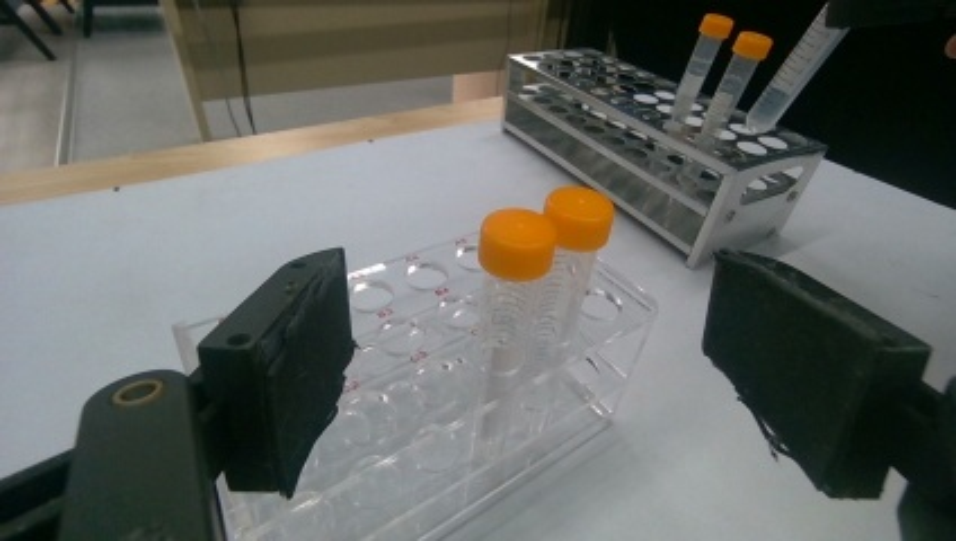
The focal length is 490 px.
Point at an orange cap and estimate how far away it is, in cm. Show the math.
Pixel: (515, 242)
Edges: (481, 239), (553, 251)
Apparent size = √((553 - 481)² + (251 - 239)²) = 73 px
Actual size ≈ 1.9 cm
Depth = focal length · actual size / apparent size = 490 · 1.9 / 73 = 12.8 cm
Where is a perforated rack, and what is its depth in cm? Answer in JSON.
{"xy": [715, 197], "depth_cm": 29.9}
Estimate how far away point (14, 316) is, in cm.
25.3
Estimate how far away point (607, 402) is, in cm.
23.8
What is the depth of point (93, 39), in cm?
292.7
